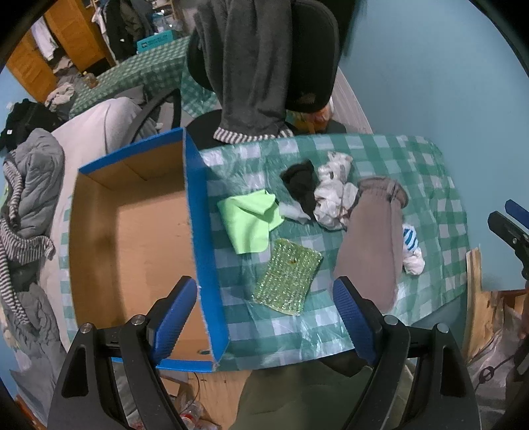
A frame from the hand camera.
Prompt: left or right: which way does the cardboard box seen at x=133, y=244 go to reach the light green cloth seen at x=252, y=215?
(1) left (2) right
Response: (2)

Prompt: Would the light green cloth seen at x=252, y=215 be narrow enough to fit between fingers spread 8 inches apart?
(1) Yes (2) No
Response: (1)

